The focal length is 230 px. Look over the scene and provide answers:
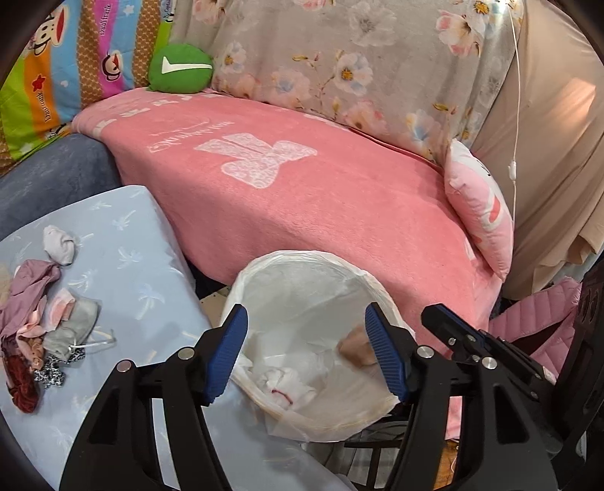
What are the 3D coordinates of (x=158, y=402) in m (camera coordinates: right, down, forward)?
(-0.149, 0.156, 0.157)

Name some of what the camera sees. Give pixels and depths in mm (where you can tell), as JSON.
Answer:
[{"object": "tan scrap", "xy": [355, 346]}, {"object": "pink blanket", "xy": [302, 196], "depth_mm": 412}, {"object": "white wad", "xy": [59, 244]}, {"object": "lined trash bin", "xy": [302, 264], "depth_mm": 348}, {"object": "crumpled white tissue", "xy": [287, 385], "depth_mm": 344}]

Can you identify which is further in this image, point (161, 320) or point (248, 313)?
point (248, 313)

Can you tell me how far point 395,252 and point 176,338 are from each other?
34.6 cm

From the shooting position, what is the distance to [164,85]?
0.764m

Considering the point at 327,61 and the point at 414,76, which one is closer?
the point at 414,76

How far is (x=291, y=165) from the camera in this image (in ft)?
1.593

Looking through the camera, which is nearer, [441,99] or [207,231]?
[207,231]

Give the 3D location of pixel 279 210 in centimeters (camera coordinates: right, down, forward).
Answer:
(-4.4, -5.8, 36.8)

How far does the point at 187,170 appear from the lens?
38.3 centimetres

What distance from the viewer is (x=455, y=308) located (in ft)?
1.076

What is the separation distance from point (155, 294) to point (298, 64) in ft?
3.106

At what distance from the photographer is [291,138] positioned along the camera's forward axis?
60.1cm

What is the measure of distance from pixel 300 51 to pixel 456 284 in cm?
95.6

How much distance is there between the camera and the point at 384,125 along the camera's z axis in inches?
30.66

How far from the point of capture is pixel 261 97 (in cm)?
89.9

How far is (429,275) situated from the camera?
35.7 centimetres

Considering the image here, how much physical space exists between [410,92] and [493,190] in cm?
45.8
